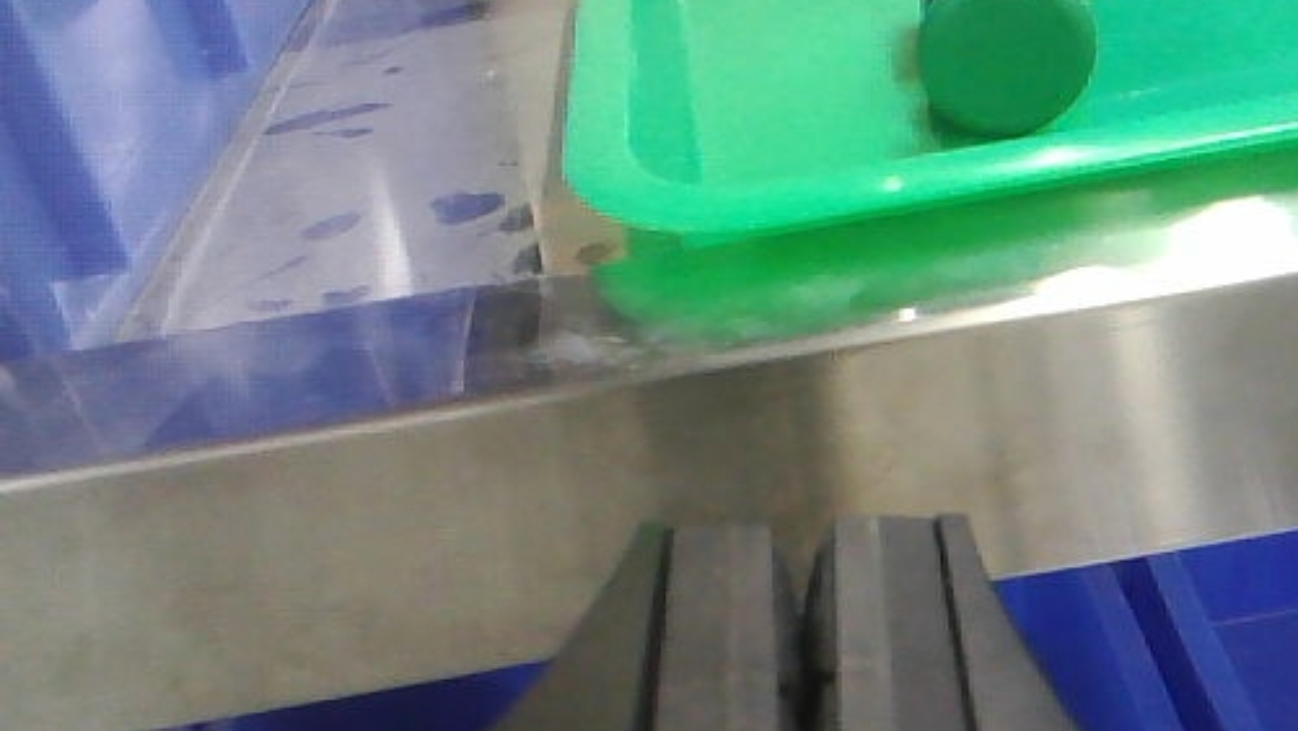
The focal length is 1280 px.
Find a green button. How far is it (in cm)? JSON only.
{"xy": [1011, 40], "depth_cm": 27.0}
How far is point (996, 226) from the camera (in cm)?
21.8
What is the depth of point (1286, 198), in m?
0.213
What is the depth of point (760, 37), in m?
0.362
